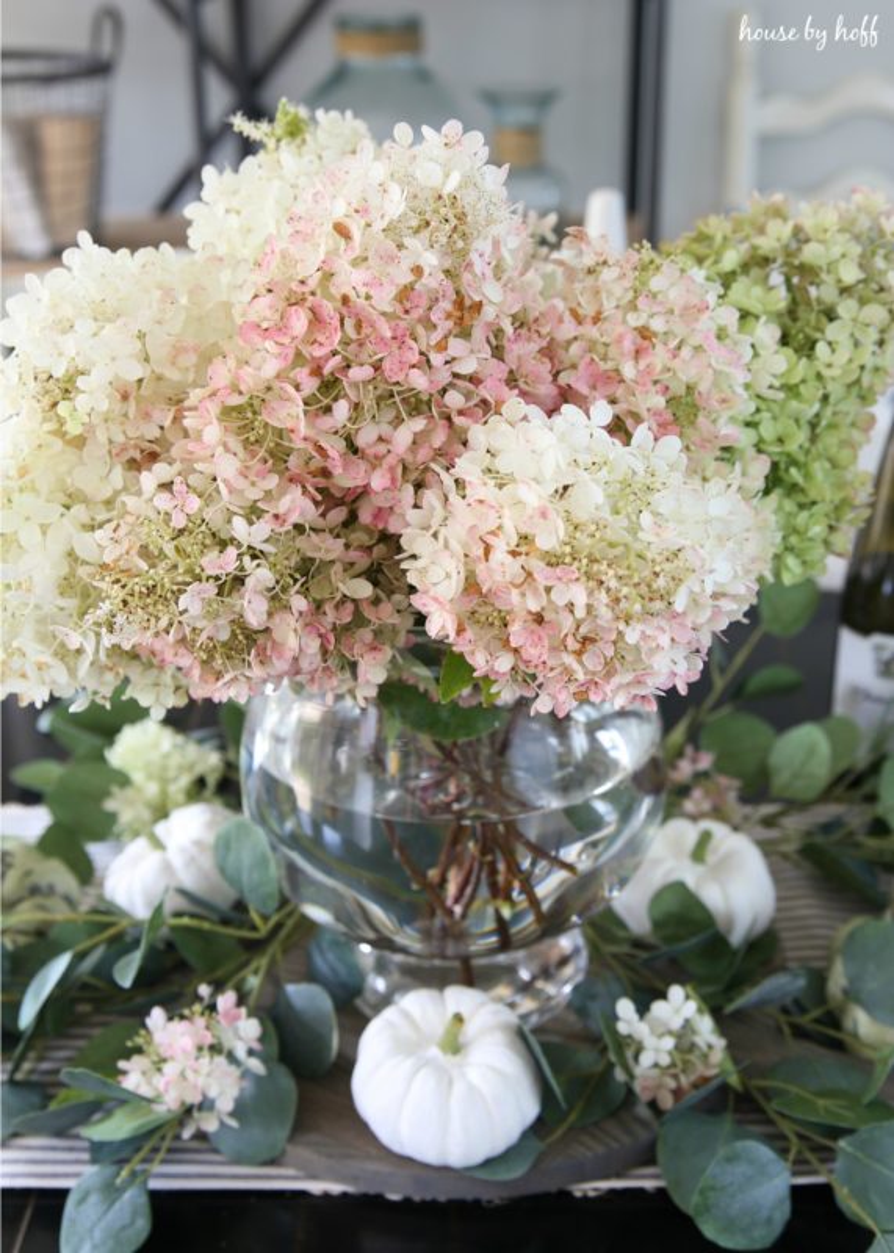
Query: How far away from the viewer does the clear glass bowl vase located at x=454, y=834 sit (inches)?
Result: 41.0
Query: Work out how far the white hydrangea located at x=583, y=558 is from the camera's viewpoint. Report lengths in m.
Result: 0.824
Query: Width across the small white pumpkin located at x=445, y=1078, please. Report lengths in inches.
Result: 3.1
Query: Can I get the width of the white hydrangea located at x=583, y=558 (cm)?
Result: 13.2
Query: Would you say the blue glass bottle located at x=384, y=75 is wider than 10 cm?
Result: yes
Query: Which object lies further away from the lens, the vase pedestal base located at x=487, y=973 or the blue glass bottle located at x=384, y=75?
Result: blue glass bottle
